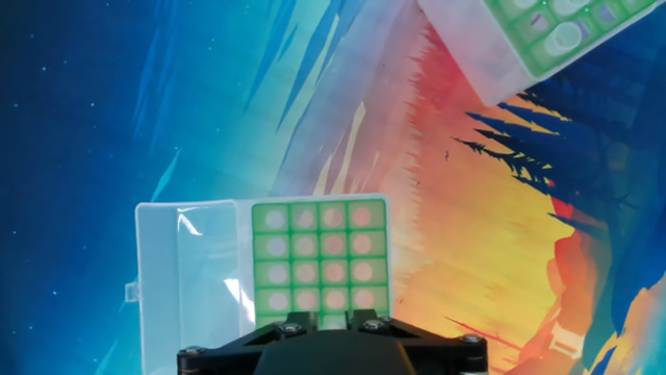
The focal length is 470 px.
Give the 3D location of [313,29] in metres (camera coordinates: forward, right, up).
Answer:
(0.423, -0.021, 0.147)

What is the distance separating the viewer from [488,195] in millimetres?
413

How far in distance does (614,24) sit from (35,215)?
491mm

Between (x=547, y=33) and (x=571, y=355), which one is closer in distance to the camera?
(x=547, y=33)

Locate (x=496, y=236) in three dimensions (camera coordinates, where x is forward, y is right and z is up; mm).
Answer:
(413, 140, -38)

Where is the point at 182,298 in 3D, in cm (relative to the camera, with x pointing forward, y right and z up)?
(43.2, -14.2, -9.5)

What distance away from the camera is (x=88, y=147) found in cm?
43.9

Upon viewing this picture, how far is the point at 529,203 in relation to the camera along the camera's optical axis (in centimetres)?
41.1

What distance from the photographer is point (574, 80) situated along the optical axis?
1.334 ft

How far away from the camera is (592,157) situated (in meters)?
0.407

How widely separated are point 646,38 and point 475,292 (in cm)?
26.3

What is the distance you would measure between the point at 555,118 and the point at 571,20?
0.151 meters

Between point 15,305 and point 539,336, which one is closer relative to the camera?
point 539,336

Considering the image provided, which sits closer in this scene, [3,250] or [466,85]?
[466,85]

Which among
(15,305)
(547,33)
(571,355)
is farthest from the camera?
(15,305)

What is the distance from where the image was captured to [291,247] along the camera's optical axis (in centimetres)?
28.7

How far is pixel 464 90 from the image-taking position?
1.357ft

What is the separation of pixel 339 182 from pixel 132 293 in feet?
0.714

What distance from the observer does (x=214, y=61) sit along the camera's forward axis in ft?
1.409

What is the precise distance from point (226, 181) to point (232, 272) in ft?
0.271

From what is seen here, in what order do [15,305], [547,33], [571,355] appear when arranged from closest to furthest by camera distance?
1. [547,33]
2. [571,355]
3. [15,305]

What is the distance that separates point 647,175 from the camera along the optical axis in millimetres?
404

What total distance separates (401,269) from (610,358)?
0.639 feet
